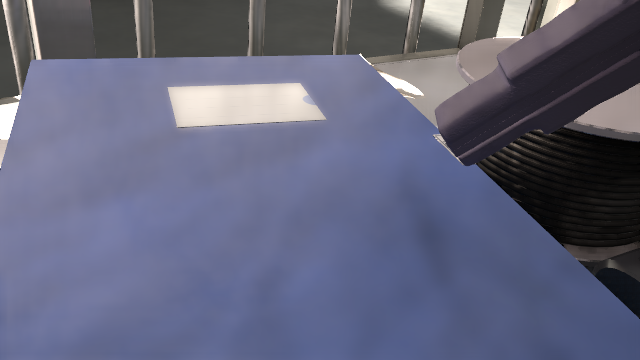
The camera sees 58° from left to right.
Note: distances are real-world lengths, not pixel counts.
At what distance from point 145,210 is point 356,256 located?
9.4 cm

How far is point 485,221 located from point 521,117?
8.2cm

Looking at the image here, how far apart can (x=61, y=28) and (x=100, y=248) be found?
1.569 ft

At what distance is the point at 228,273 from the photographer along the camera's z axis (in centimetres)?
21.9

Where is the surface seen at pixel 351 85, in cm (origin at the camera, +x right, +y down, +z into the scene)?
(2.2, -6.6, 39.8)

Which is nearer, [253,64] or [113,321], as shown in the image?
[113,321]

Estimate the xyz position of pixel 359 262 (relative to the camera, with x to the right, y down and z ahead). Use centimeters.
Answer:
(1.6, 3.3, 23.2)

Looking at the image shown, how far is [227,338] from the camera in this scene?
19.1cm

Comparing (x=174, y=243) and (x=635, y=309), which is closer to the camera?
(x=174, y=243)

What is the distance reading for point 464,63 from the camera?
411 mm

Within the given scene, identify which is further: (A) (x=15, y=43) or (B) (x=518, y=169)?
(A) (x=15, y=43)

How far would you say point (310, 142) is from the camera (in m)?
0.32

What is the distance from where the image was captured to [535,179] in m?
0.38

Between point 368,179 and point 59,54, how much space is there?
18.97 inches

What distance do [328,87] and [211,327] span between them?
9.07 inches

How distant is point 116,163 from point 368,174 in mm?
125

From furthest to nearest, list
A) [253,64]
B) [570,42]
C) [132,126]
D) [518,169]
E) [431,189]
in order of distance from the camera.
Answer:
[253,64], [518,169], [132,126], [431,189], [570,42]

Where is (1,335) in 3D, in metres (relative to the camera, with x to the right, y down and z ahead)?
(-0.102, 0.050, 0.183)

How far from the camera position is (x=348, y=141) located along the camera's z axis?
32.4cm

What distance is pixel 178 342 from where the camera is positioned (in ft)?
0.62

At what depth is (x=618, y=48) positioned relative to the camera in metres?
0.18

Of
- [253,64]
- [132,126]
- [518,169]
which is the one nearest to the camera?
[132,126]

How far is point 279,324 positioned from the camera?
199 millimetres
